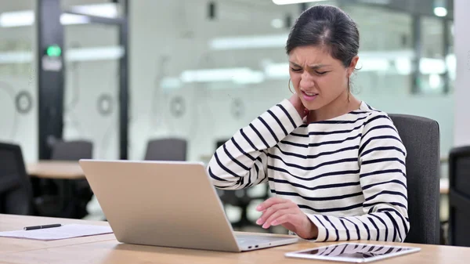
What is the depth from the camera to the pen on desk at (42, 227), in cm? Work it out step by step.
Edges: (23, 228), (61, 225)
Actual size parallel to the image plane ≈ 9.9 cm
Apparent size = √((61 − 23)² + (228 − 225)²) = 38 px
Focal length ≈ 720 px
Distance = focal length × actual size / apparent size = 720 × 9.9 / 38 = 187.6 cm
